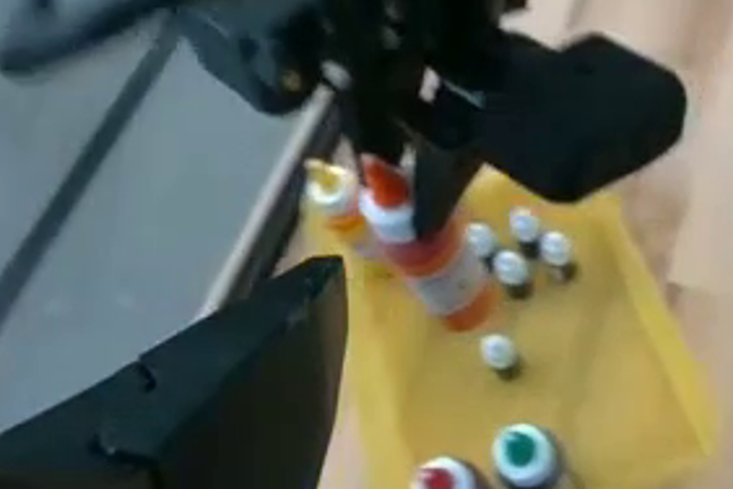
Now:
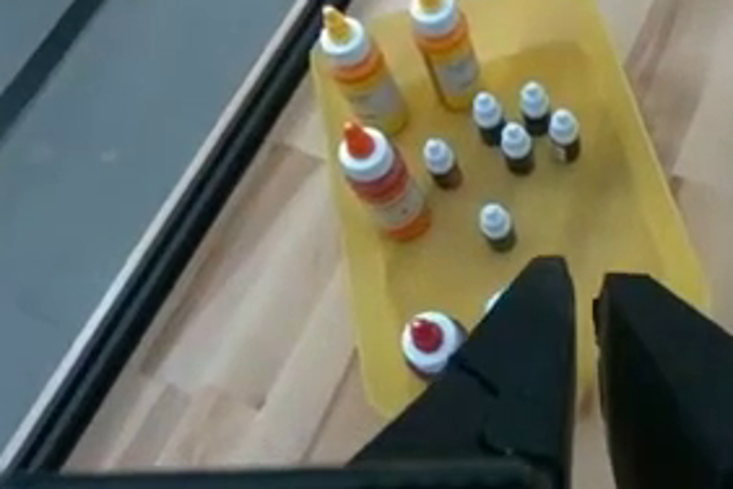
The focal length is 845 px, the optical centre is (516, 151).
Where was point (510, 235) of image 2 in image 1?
[516, 363]
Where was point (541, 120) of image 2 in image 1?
[534, 244]
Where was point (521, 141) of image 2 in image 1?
[516, 267]
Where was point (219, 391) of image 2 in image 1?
out of view
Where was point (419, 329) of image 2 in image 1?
[431, 479]
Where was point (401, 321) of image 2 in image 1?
[416, 464]
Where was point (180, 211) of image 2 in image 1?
hidden
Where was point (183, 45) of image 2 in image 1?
[188, 184]
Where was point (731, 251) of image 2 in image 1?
out of view
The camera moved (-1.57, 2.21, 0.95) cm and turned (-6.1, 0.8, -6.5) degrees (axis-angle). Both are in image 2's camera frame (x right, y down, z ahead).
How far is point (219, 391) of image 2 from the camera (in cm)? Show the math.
Match in image 1: out of view, so can't triangulate
Estimated depth ≈ 51.2 cm
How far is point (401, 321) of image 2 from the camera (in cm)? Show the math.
Match in image 1: (416, 464)
Lens distortion: small
Corrected for the turn = (416, 464) rotated by (6.1, -0.8, 6.5) degrees = (379, 353)
Shift in y = 353 − 321 = 32 px
Pixels from centre = 353 − 151 = 202 px
Depth = (focal length × move down − pixels from centre × move ahead) / shift = (845 × 2.21 − 202 × 0.95) / 32 = (1867.45 − 191.9) / 32 = 1675.55 / 32 = 52.4 cm
